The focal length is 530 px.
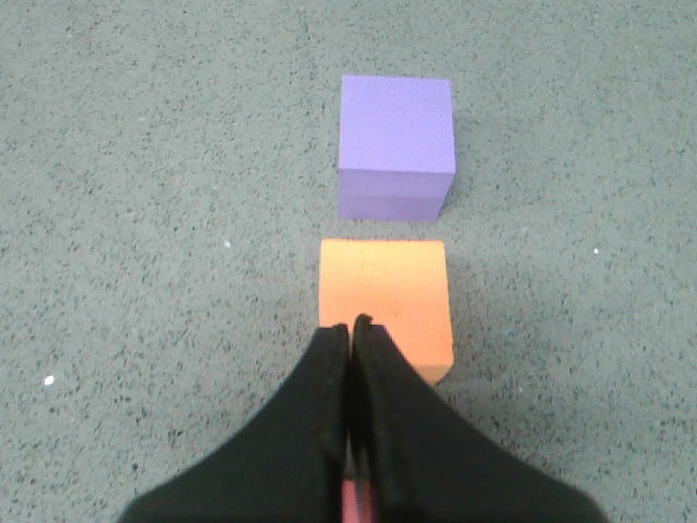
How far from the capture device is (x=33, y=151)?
0.34 m

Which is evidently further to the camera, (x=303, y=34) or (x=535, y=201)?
(x=303, y=34)

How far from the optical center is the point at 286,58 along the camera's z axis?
1.251ft

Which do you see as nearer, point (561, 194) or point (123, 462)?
point (123, 462)

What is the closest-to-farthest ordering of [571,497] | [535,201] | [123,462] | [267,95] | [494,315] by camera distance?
1. [571,497]
2. [123,462]
3. [494,315]
4. [535,201]
5. [267,95]

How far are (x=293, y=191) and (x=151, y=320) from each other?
11.3 cm

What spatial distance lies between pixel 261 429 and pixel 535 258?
276mm

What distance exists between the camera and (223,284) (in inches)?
12.24

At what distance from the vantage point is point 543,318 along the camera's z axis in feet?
1.01

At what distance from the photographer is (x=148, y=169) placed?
13.44 inches

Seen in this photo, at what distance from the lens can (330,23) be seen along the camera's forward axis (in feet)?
1.30

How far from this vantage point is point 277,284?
31.2 cm

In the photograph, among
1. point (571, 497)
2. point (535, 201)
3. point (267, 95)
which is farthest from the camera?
point (267, 95)

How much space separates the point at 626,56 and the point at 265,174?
0.900 ft

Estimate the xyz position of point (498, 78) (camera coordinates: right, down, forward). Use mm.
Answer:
(105, -111, 378)

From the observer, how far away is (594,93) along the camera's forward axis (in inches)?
14.76

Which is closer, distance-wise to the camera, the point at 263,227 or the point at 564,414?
the point at 564,414

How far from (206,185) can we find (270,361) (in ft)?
0.39

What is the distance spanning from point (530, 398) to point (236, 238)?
190 mm

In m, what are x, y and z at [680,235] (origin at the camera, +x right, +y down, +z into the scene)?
(0.203, -0.001, 0.330)

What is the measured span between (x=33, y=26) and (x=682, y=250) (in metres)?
0.46

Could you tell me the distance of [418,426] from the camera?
0.08 metres

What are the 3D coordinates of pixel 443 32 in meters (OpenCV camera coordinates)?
(0.069, -0.151, 0.396)
